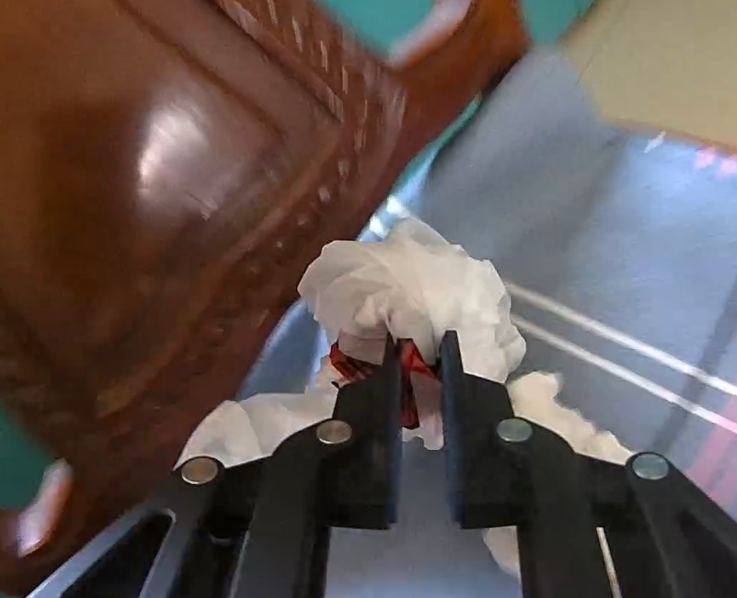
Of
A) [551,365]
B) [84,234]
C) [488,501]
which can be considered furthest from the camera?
[551,365]

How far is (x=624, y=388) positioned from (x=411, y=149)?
13.3cm

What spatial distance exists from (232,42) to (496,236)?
15.1 cm

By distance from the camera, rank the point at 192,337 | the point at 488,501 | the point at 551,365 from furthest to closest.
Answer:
the point at 551,365, the point at 192,337, the point at 488,501

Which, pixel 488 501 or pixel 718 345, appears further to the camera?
pixel 718 345

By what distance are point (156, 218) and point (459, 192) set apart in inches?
5.50

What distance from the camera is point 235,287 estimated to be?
0.156 m

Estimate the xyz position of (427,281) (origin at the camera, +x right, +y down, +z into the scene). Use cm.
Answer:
(1.7, -0.5, 12.5)

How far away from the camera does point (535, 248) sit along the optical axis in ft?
0.664

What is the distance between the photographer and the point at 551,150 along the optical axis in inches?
7.88

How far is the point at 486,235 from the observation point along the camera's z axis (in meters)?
0.213

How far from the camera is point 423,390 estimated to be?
0.387 ft

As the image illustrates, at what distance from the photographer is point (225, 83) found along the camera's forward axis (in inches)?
5.14

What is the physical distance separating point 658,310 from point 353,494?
0.501 ft

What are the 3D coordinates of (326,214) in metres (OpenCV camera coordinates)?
(-0.016, -0.032, 0.167)

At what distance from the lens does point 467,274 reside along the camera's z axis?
0.135m

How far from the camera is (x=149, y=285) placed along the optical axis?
0.138m

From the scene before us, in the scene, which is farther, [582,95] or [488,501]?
[582,95]

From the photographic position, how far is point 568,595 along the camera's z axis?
4.3 cm

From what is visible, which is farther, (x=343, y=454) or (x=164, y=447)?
(x=164, y=447)

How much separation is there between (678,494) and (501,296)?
9.3 cm

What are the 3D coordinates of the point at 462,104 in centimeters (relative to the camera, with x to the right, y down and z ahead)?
(4.2, -8.9, 18.6)

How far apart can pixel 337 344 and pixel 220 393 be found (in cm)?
6.2
